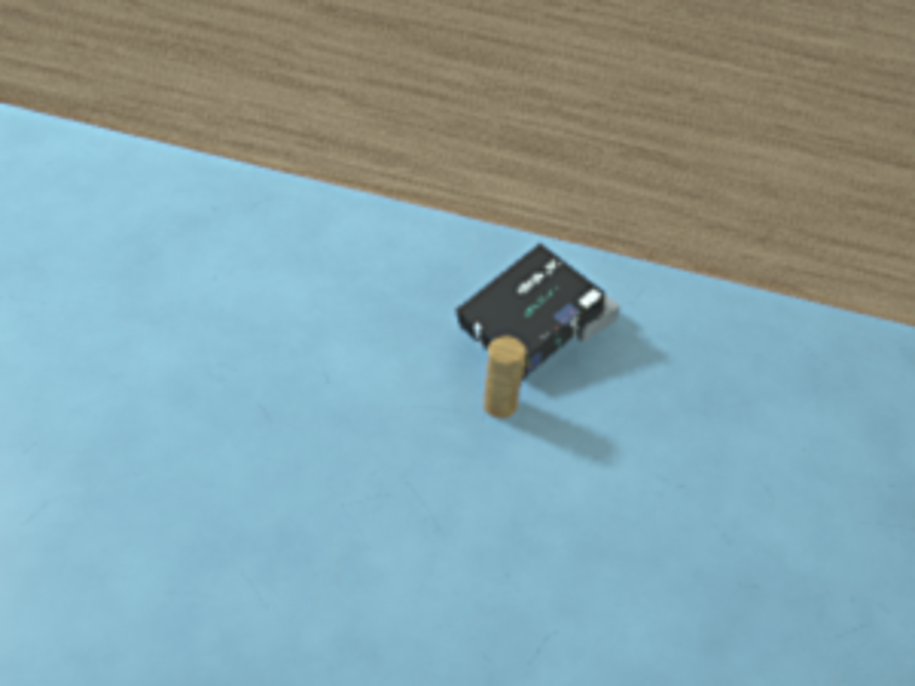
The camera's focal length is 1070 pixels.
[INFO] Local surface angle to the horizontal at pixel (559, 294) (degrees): 14 deg
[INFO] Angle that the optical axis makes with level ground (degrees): 46 deg
